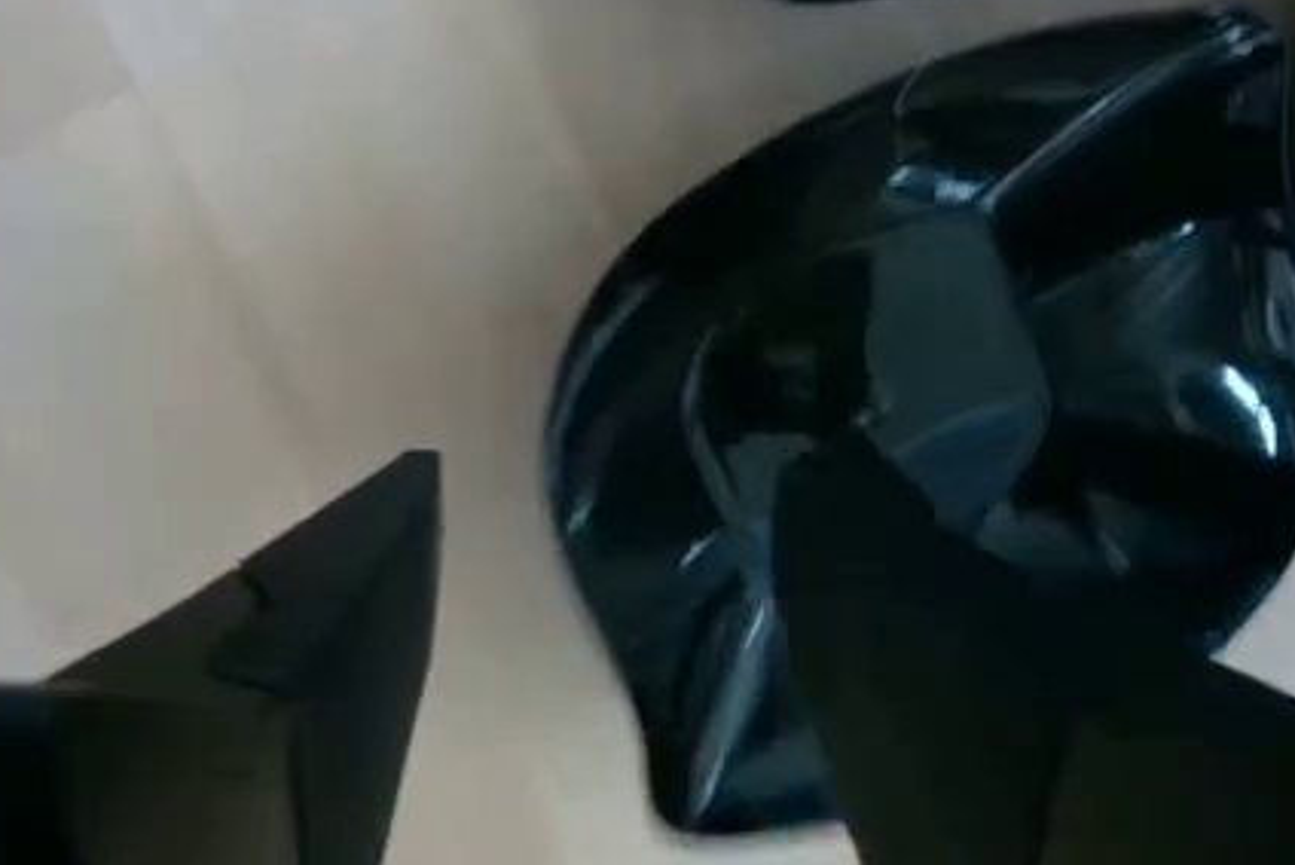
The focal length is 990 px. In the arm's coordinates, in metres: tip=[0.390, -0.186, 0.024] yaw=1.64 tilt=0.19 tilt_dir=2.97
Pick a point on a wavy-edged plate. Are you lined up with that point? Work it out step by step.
Wavy-edged plate: at (1046, 353)
Spot straight below the gripper: (572, 442)
Error right in the picture ≈ 0.063 m
Error up in the picture ≈ 0.012 m
Picture right, in the arm's axes = (cos(yaw), sin(yaw)) = (cos(1.64), sin(1.64)) = (-0.069, 0.998)
Picture up, in the arm's axes = (-sin(yaw), cos(yaw)) = (-0.998, -0.069)
Move = error right · picture right + error up · picture up = 0.063 · (-0.069, 0.998) + 0.012 · (-0.998, -0.069) = (-0.016, 0.062) m
Goal = tip + move = (0.390, -0.186) + (-0.016, 0.062) = (0.374, -0.124) m
Length of the move = √((-0.016)² + 0.062²) = 0.064 m
Lined up (within 0.02 m)? 0.064 ≥ 0.02, so no
